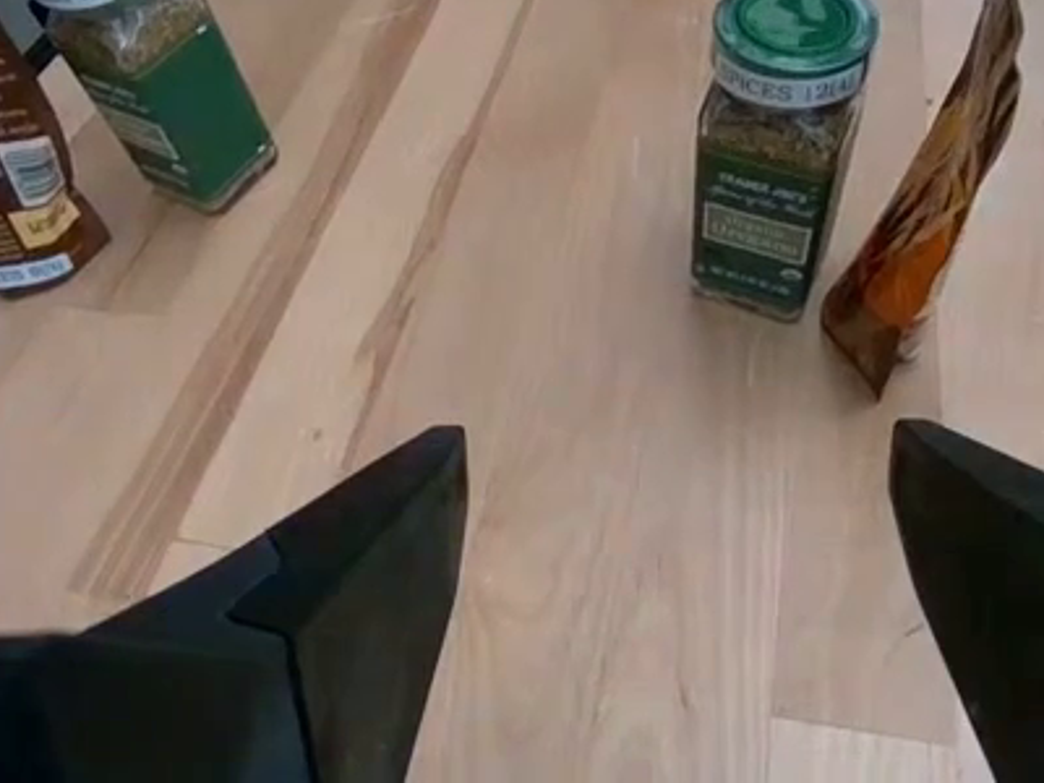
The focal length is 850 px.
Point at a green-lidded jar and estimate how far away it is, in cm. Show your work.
Location: (134, 30)
Endpoints: (92, 96), (211, 16)
Size in pixels = √((211 - 92)² + (96 - 16)²) = 143 px
Physical size ≈ 5.1 cm
Depth = focal length · physical size / size in pixels = 850 · 5.1 / 143 = 30.3 cm
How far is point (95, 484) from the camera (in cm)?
27.5
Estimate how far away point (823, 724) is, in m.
0.22
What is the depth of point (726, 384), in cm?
28.4
